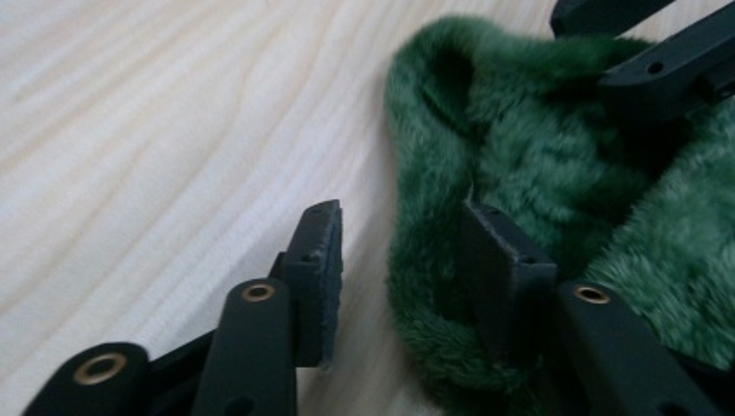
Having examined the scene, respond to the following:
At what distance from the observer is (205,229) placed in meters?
0.123

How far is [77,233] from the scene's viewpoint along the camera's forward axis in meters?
0.116

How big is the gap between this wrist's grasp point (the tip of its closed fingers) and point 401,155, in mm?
23

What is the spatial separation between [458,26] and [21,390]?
160 millimetres

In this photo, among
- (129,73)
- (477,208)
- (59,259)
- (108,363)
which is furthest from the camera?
(129,73)

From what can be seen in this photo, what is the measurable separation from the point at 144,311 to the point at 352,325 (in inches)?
2.42

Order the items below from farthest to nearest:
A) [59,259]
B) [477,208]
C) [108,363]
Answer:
[59,259], [477,208], [108,363]

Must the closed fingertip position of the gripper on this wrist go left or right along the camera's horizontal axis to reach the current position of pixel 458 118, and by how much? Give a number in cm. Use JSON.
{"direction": "right", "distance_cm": 1.9}

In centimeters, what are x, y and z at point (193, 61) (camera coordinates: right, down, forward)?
(-7.1, -6.0, 15.4)

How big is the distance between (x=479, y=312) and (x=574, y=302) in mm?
23

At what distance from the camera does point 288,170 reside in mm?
138

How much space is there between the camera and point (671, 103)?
9.2 centimetres

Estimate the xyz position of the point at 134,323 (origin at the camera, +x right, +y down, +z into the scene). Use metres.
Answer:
(-0.067, 0.033, 0.107)

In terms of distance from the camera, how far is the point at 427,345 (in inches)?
3.48

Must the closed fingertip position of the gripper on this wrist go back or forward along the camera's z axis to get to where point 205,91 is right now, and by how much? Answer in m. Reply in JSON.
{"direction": "forward", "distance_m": 0.036}

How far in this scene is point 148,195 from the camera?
125mm

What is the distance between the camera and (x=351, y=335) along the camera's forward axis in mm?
115

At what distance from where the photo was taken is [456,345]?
86mm

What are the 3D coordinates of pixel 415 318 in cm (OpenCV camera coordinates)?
(1.2, 2.7, 9.2)

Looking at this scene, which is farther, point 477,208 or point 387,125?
point 387,125

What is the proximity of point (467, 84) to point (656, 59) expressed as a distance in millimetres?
51

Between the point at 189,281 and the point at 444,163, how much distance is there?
0.280 ft

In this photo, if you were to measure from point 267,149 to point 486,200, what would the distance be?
0.270 ft

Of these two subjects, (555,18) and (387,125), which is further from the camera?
(387,125)

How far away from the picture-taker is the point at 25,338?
10.2 cm

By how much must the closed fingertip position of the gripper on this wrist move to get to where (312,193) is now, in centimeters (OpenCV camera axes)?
(-3.0, -1.2, 2.3)
